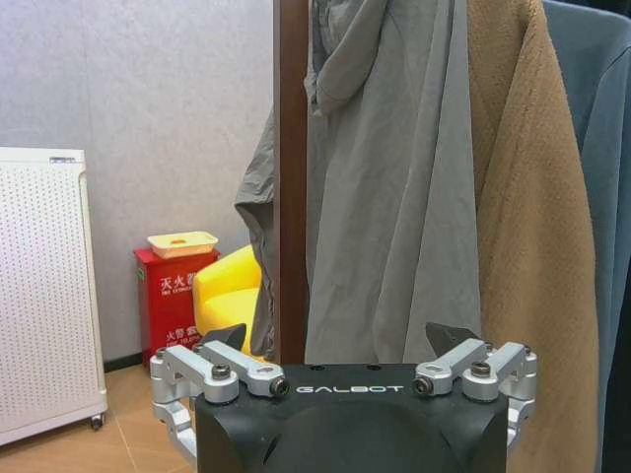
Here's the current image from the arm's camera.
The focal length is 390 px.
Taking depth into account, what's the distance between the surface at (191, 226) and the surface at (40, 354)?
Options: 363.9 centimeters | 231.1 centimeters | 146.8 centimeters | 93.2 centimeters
93.2 centimeters
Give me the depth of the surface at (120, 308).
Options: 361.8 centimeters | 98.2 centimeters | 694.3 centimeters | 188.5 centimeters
188.5 centimeters
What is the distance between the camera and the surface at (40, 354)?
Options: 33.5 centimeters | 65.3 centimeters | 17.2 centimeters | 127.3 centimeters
127.3 centimeters
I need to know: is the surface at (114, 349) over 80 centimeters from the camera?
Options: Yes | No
Yes
